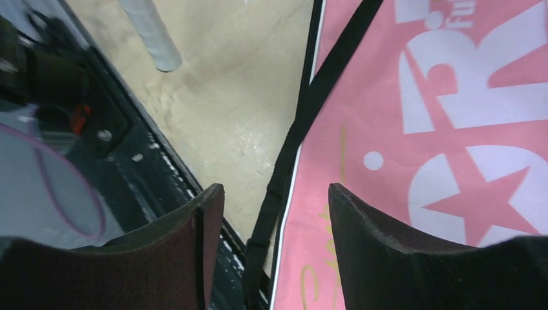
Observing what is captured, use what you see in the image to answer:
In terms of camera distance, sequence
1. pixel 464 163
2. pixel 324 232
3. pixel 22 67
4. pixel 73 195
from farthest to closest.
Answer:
pixel 73 195 > pixel 22 67 > pixel 324 232 > pixel 464 163

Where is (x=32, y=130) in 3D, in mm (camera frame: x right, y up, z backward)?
(-351, 41, -394)

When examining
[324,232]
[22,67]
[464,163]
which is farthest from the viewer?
[22,67]

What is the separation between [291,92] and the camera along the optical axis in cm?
27.9

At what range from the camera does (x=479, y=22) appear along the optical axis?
208 millimetres

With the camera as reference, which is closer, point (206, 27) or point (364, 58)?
point (364, 58)

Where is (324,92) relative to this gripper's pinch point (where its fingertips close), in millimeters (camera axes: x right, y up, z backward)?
(41, 73, -91)

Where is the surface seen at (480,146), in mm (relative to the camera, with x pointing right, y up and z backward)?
(151, 10, -209)

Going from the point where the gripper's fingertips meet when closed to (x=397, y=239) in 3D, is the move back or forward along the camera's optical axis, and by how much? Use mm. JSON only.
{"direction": "back", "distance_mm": 75}

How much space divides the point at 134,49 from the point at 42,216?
275mm

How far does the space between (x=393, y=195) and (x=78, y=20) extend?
1.460 feet

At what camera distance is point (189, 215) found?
0.318 feet

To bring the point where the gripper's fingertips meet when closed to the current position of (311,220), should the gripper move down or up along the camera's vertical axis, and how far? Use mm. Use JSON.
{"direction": "down", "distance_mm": 40}

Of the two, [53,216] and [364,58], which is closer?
[364,58]

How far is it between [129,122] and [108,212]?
12.0 cm

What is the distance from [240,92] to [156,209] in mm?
171

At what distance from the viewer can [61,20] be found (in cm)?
37.4

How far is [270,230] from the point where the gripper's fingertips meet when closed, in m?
0.147

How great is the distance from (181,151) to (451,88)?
27.2 centimetres

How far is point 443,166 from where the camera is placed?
0.217 meters

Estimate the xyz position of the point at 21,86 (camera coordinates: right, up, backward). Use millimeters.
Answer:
(-260, 74, -280)

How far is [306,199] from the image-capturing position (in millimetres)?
254

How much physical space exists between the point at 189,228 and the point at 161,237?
0.014m

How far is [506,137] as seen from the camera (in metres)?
0.203

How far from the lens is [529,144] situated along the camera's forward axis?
0.199 meters

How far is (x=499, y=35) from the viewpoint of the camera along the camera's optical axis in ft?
0.674

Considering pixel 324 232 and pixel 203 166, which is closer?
pixel 324 232
